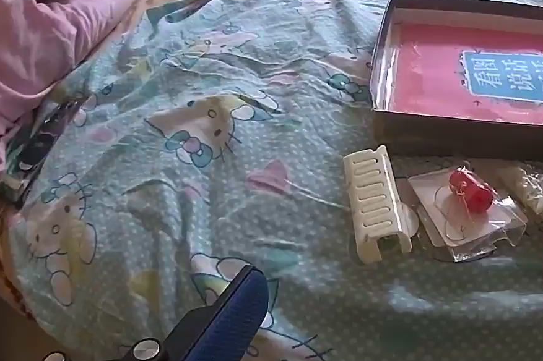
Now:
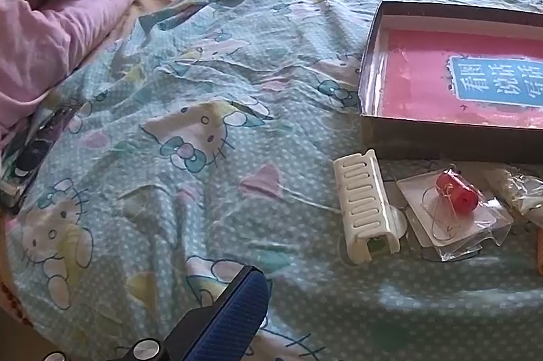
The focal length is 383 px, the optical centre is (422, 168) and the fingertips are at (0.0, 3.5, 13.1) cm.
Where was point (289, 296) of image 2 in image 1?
[296, 296]
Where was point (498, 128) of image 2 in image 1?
[512, 125]
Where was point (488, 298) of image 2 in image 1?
[501, 301]
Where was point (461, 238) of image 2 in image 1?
[475, 238]
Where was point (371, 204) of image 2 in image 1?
[382, 202]
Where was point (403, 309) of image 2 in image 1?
[414, 311]
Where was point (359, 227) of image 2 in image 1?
[369, 226]
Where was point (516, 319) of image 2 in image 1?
[528, 323]
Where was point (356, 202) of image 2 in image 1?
[367, 200]
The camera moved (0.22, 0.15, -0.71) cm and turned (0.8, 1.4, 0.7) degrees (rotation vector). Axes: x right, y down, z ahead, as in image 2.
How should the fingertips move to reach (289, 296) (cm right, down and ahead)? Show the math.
Match in image 1: (296, 296)
Lens distortion: too large to triangulate
Estimated depth ~ 20.8 cm
Right of the camera ~ -7.9 cm
Down from the camera ~ 7.6 cm
Offset = (right, down, depth) - fingertips = (-7.9, 7.6, 20.8) - (0.0, 3.5, 13.1) = (-7.9, 4.1, 7.7) cm
Between the fingers? no
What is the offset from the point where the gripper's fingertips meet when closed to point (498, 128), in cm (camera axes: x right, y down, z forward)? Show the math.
Match in image 1: (512, 125)
Lens distortion: small
Corrected for the turn = (512, 125) rotated by (-0.8, -1.4, -0.7) degrees = (502, 130)
Shift in x = 502 - 498 = 4 px, too small to triangulate
Estimated depth ~ 26.9 cm
Right of the camera ~ 5.5 cm
Down from the camera ~ -2.8 cm
Offset = (right, down, depth) - fingertips = (5.5, -2.8, 26.9) - (0.0, 3.5, 13.1) = (5.5, -6.3, 13.8) cm
Between the fingers? no
